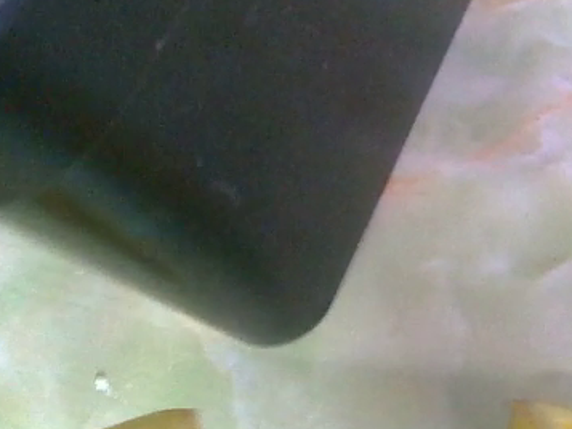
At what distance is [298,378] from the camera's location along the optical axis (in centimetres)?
11.1

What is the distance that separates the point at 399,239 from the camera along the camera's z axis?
114 mm

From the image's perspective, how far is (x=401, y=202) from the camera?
0.384 feet

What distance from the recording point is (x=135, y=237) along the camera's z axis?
67 mm

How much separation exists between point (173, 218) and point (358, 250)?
0.06m

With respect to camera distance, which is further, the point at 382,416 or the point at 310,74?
the point at 382,416

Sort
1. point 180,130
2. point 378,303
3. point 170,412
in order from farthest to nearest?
point 378,303 > point 170,412 > point 180,130

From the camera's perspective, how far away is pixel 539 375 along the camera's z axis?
0.320ft

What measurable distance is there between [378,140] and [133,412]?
2.66 inches

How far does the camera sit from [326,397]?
0.11 meters

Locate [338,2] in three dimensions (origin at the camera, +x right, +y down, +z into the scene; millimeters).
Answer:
(7, -28, 81)

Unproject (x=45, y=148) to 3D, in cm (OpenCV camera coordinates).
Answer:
(-1.9, -0.5, 5.2)

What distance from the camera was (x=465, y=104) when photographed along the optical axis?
0.394ft

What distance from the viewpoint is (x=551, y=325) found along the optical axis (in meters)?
0.10

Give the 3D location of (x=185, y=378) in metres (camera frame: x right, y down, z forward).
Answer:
(-0.018, 0.030, 0.119)

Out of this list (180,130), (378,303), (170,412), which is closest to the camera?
(180,130)

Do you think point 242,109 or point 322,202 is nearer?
point 242,109

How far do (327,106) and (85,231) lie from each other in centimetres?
3.9

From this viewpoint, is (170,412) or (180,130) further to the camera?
(170,412)

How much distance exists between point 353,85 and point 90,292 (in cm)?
7.4

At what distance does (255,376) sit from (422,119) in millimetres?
59

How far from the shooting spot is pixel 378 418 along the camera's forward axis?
4.08 inches

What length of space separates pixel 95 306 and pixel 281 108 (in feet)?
0.24
